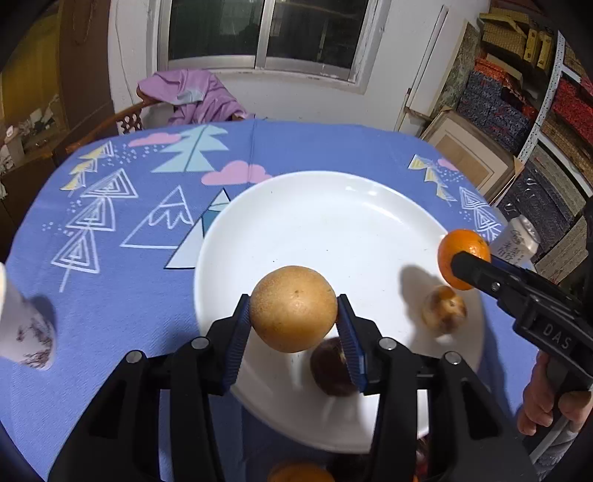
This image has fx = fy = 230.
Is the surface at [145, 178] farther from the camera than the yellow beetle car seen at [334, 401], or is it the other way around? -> no yellow beetle car in view
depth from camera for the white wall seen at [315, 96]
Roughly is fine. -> 103 centimeters
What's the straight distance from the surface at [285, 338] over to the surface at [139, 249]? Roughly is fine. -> 17 centimeters
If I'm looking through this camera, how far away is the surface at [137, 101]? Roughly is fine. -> 80 centimeters
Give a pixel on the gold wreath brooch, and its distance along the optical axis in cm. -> no gold wreath brooch in this image
